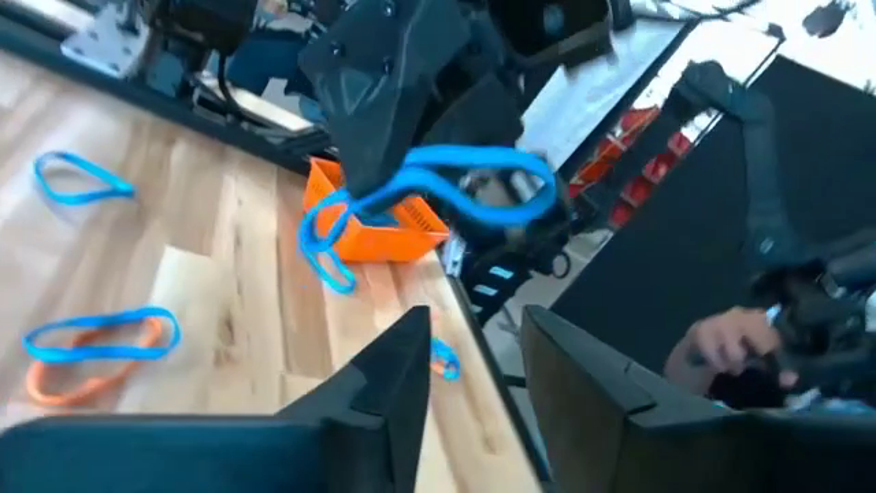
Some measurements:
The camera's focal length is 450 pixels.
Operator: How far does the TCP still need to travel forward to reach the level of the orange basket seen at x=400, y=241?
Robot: about 14.3 inches
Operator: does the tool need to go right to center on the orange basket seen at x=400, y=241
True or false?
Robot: false
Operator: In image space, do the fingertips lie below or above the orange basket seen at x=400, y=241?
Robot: below
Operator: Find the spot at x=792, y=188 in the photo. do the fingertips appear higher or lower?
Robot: lower
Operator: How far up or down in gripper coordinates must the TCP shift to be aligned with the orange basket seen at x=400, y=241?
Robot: 4.0 inches down
